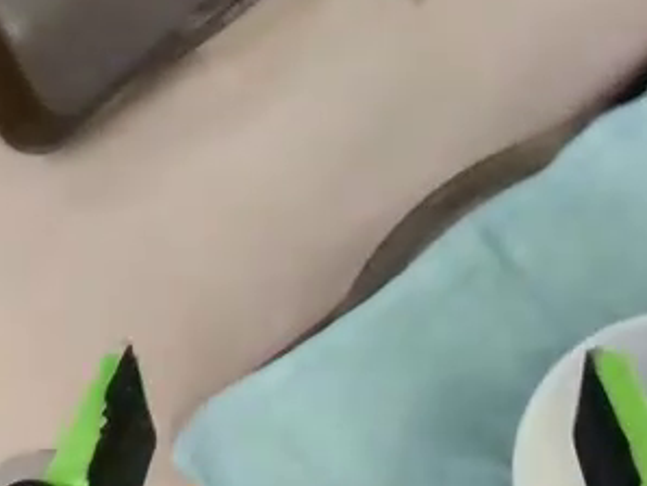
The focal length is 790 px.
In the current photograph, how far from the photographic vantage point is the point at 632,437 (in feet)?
0.37

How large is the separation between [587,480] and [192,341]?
0.27 meters

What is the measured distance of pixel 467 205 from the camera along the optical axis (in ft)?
1.03

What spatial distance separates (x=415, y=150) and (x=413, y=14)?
2.44 inches

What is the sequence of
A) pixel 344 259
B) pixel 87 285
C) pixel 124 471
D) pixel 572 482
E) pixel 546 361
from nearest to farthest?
1. pixel 124 471
2. pixel 572 482
3. pixel 546 361
4. pixel 344 259
5. pixel 87 285

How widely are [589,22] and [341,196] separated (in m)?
0.14

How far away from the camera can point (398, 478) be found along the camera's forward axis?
1.104 ft

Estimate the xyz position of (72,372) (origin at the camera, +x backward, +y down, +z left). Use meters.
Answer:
(-0.394, 0.069, 0.130)

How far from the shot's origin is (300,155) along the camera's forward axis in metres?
0.36

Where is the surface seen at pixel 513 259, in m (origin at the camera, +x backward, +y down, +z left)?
(-0.319, 0.007, -0.078)

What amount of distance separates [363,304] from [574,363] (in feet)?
0.30

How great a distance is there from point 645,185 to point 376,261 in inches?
4.54

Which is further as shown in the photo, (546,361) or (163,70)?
(163,70)

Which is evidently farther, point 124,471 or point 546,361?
point 546,361

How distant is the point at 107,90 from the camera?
0.38 meters

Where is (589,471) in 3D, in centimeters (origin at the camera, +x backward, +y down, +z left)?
(-12.9, 4.1, -4.6)

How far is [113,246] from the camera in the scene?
0.39 m

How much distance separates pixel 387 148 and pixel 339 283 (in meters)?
0.06

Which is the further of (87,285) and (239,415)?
(87,285)

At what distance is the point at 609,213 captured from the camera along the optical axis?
0.31m

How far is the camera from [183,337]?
1.234 ft

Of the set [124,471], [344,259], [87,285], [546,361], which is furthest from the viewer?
[87,285]

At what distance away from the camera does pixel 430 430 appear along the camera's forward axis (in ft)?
1.09
